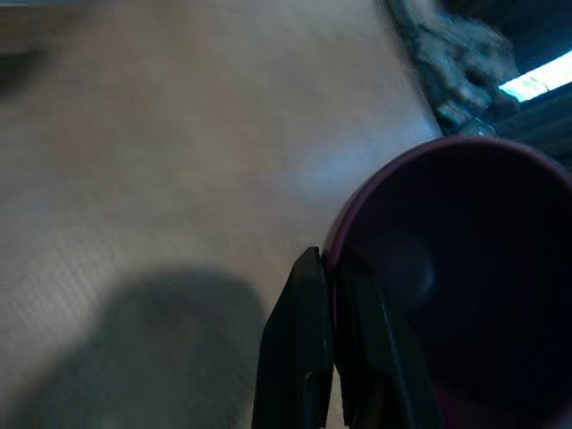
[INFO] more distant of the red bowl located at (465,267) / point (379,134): Point (379,134)
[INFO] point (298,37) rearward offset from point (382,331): 0.291 meters
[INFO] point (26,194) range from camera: 0.159 meters
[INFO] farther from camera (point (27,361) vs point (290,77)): Point (290,77)
